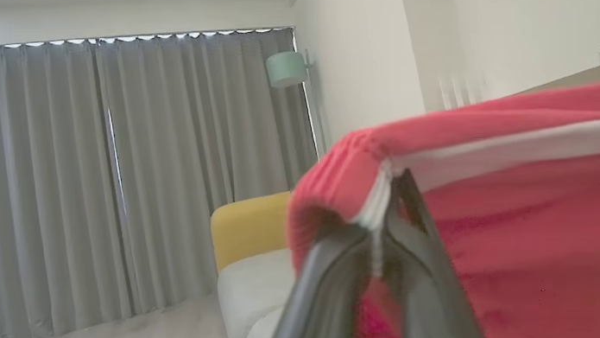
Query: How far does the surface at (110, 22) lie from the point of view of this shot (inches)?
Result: 135.9 inches
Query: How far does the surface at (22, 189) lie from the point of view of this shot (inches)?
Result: 129.3 inches
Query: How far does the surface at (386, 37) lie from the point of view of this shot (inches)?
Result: 80.1 inches
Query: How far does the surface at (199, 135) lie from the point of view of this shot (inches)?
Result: 139.4 inches
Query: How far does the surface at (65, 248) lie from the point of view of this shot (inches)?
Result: 130.2 inches
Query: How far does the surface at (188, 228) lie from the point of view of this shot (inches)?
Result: 136.7 inches
